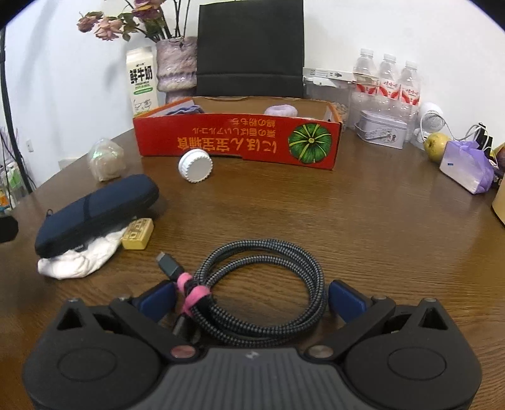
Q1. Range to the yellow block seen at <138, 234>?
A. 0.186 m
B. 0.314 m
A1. A.

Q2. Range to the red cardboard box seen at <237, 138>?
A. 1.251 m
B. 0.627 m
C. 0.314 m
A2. C.

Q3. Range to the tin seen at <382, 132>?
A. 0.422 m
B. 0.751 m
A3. A.

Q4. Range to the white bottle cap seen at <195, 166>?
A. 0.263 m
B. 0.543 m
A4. A.

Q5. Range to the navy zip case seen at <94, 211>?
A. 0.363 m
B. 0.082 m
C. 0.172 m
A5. C.

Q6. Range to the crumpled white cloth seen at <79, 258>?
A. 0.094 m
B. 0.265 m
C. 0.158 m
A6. C.

